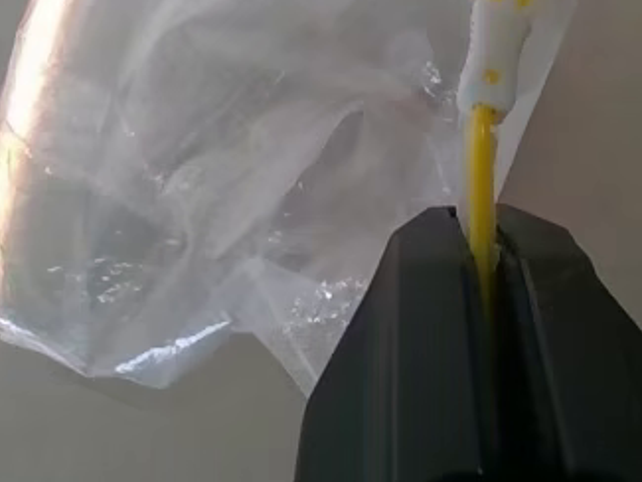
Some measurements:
Let me check the distance from the surface at (544, 370) to the surface at (400, 137).
(A) 12.4 cm
(B) 3.6 cm
(C) 6.7 cm
Answer: (C)
What is the distance between the camera and the surface at (400, 137)?
(A) 12.7 cm
(B) 22.0 cm
Answer: (A)
What's the camera depth reading for the surface at (492, 26)?
(A) 38.3 cm
(B) 19.5 cm
(C) 9.9 cm
Answer: (C)
